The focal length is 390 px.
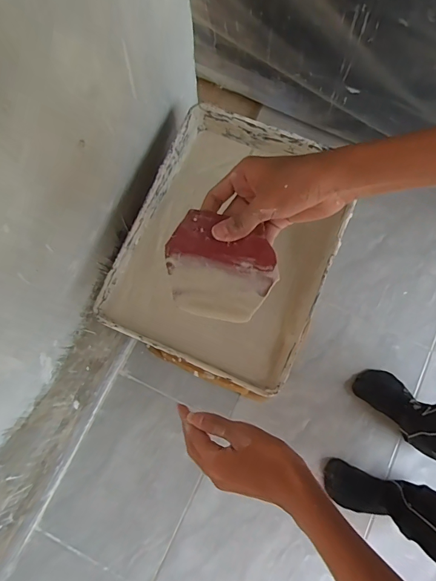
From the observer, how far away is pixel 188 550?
87.5cm

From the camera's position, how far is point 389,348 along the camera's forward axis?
0.99 m

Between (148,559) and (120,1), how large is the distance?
104.1 centimetres

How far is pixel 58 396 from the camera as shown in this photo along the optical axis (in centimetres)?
69.9

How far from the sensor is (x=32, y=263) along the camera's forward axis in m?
0.45

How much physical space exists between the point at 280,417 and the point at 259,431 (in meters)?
0.65

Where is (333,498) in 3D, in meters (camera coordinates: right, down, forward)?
(0.267, 0.481, 0.901)

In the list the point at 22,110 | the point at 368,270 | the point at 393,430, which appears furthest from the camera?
the point at 368,270

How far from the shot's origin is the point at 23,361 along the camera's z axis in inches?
20.82

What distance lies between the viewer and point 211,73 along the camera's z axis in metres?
1.13

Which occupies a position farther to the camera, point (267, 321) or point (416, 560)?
point (416, 560)

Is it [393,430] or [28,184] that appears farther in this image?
[393,430]

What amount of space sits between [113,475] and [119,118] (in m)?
0.82

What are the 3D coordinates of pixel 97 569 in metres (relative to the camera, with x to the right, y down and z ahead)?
(-0.274, 0.633, 0.885)

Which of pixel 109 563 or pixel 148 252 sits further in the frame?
pixel 109 563

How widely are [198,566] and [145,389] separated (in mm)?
407

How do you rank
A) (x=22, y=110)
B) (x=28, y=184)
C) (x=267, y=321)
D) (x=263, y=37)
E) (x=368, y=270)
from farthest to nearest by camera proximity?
(x=368, y=270) > (x=263, y=37) > (x=267, y=321) > (x=28, y=184) > (x=22, y=110)

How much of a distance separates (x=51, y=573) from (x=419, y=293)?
44.07 inches

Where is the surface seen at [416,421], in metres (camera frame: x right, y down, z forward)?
(0.430, 0.284, 0.846)

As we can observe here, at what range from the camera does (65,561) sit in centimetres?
88.9

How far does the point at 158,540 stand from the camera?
2.997 feet

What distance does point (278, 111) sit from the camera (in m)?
1.15

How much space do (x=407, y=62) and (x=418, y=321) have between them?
1.980ft
